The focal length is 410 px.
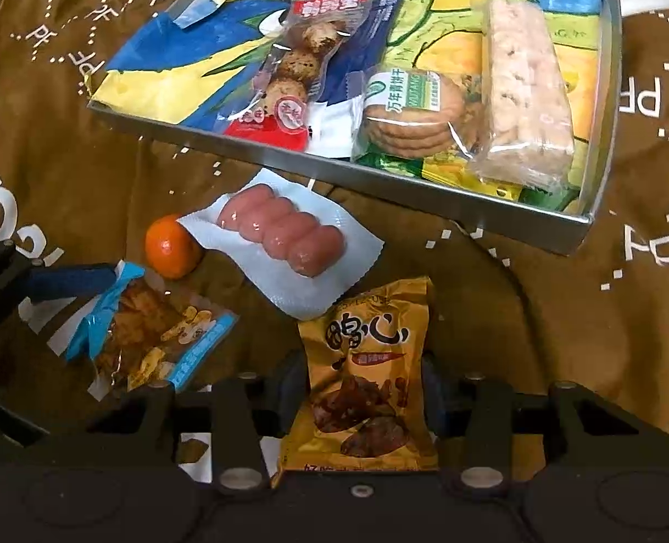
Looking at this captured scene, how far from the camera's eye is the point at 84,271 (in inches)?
7.65

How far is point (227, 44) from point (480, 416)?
325 millimetres

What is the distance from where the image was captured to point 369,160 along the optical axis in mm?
198

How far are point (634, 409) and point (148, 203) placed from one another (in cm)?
27.3

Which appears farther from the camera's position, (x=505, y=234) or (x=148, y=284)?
(x=148, y=284)

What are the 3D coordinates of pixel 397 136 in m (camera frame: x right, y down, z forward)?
(0.028, -0.061, 0.176)

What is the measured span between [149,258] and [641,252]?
0.241 metres

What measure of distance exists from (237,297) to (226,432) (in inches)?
4.90

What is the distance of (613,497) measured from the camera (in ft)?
0.141

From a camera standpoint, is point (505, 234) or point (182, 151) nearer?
point (505, 234)

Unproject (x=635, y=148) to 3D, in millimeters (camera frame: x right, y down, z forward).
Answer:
(162, -67, 171)

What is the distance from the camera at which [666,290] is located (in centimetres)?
13.2

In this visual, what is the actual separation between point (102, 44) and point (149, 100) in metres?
0.107

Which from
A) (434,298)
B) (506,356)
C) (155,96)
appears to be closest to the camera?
(506,356)

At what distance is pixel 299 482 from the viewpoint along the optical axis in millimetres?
57

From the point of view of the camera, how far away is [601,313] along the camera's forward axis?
144 millimetres

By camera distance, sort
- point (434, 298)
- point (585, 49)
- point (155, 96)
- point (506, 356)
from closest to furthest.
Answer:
point (506, 356), point (434, 298), point (585, 49), point (155, 96)

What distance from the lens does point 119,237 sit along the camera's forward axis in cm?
22.5

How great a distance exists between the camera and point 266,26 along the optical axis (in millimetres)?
285

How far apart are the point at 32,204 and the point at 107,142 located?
0.078 m

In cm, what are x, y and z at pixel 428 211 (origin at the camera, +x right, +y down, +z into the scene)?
(4.4, -2.8, 18.7)

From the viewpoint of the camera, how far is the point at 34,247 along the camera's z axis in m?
0.225

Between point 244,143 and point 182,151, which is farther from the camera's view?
point 182,151
